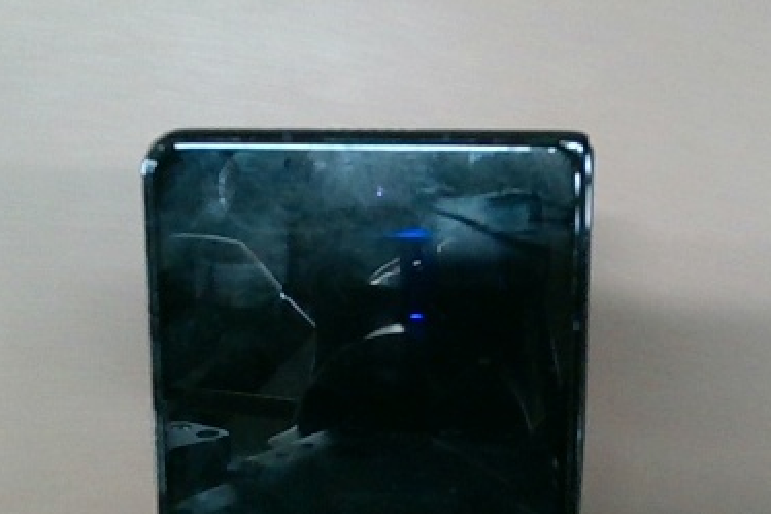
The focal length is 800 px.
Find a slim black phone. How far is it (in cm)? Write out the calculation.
Pixel: (367, 296)
Edge pixels: (159, 462), (580, 462)
Size in the image = 580 − 159 = 421 px
Actual size ≈ 6.7 cm
Distance from the camera = focal length × actual size / size in the image = 800 × 6.7 / 421 = 12.7 cm
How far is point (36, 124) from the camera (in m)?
0.191
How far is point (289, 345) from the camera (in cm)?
12.3
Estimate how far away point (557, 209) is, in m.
0.116
